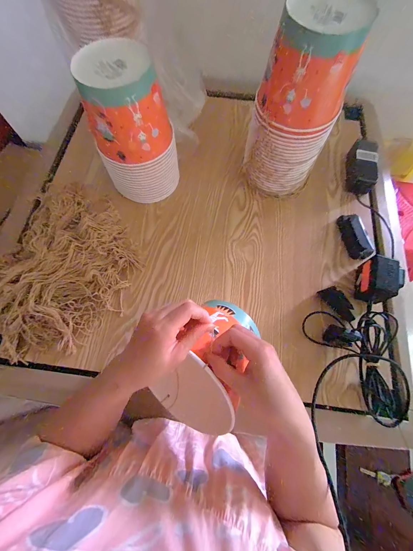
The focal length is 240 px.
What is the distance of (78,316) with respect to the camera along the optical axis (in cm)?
47.8

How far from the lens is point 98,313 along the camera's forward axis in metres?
0.487

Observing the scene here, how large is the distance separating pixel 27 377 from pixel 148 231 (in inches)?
23.25

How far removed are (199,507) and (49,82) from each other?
137.2 centimetres

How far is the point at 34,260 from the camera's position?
465 mm

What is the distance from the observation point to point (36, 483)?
25.4 centimetres

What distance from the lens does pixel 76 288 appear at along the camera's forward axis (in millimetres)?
477

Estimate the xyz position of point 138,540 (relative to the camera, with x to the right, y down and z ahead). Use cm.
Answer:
(-6.3, 24.7, 22.6)

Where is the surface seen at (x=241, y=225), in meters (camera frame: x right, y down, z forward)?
(0.083, -0.119, 0.570)

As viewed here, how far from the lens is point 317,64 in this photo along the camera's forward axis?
360 millimetres

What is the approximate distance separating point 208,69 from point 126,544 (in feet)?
2.967

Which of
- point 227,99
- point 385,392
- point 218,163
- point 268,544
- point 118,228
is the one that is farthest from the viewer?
point 227,99

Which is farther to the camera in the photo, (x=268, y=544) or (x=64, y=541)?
(x=268, y=544)

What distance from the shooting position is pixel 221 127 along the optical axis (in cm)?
65.8

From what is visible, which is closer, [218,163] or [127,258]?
[127,258]

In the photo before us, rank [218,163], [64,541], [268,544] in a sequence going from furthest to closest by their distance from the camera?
[218,163] → [268,544] → [64,541]

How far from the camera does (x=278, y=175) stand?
541 mm

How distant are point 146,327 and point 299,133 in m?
0.457

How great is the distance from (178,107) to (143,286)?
1.553 feet

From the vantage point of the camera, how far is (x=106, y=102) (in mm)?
375

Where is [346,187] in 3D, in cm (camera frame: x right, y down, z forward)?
(35.5, -22.3, 61.4)

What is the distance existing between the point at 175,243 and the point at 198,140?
0.298m

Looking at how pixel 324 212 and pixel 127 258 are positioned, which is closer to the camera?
pixel 127 258
